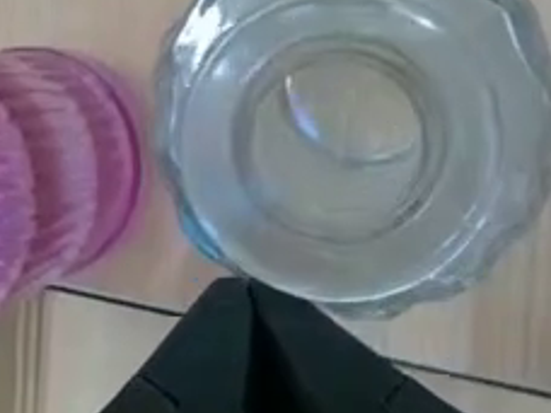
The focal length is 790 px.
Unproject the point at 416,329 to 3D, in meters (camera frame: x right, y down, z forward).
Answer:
(0.038, 0.034, 0.225)

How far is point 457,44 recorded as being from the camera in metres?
0.148

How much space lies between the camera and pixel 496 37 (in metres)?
0.149

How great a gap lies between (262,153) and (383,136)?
0.077 feet

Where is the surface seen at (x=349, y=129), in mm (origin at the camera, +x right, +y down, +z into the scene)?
(14, -15, 154)

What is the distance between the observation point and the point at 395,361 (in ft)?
0.757

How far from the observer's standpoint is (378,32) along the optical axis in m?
0.148

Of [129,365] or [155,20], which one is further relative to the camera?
[129,365]

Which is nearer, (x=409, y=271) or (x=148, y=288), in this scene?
(x=409, y=271)

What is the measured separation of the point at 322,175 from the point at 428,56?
3.0 cm

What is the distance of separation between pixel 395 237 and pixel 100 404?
6.79 inches

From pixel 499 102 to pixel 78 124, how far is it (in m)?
0.091

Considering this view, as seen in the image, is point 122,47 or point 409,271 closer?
point 409,271

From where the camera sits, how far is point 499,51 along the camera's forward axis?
0.489ft

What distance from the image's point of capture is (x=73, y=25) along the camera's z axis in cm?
21.9

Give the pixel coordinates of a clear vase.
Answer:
(358, 112)

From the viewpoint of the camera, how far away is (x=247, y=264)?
156 millimetres

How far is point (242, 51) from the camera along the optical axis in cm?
15.1
